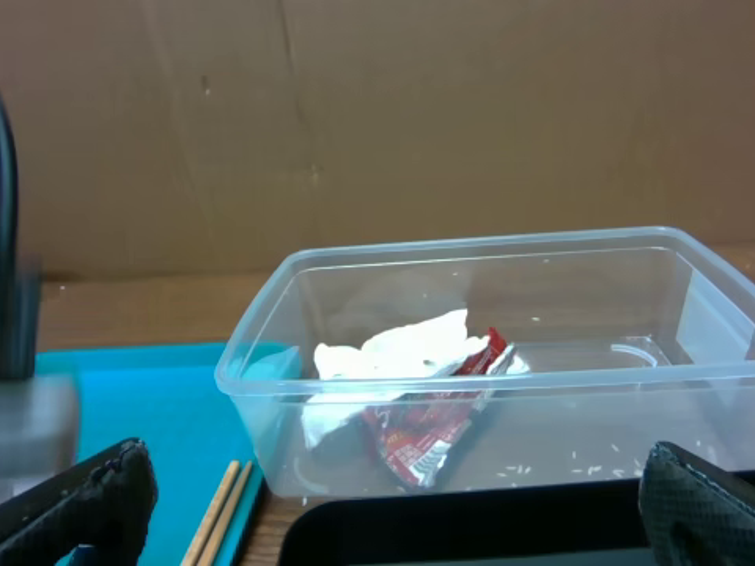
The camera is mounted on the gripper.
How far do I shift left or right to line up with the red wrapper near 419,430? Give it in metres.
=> Right 0.013 metres.
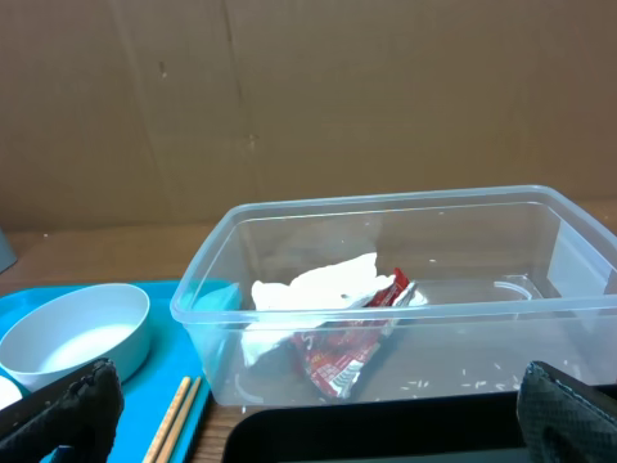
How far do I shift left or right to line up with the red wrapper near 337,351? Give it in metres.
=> Right 0.013 metres.
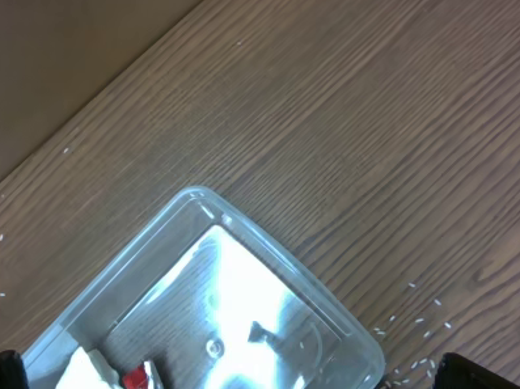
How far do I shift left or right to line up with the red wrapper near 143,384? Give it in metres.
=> Left 0.072 metres.
